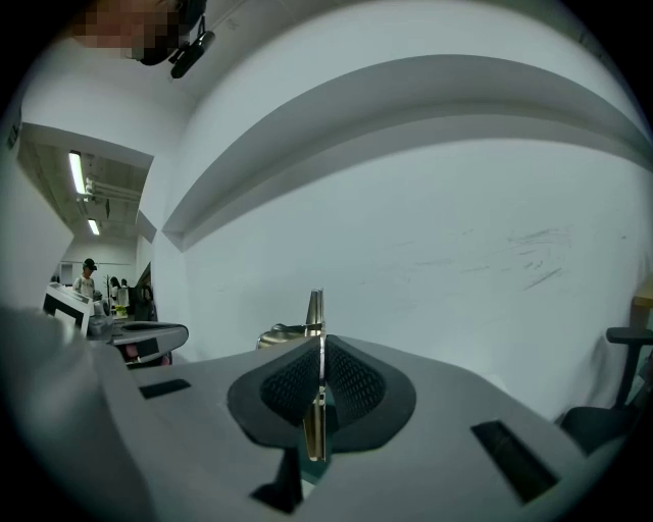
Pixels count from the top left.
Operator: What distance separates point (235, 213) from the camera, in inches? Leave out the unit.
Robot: 24
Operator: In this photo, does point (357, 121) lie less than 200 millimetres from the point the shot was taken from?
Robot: Nope.
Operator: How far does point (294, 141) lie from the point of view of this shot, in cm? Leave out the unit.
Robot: 44
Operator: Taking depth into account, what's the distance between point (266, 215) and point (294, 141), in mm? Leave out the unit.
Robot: 276
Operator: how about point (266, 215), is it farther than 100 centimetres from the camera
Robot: Nope.
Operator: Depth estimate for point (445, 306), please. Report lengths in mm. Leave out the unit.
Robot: 284
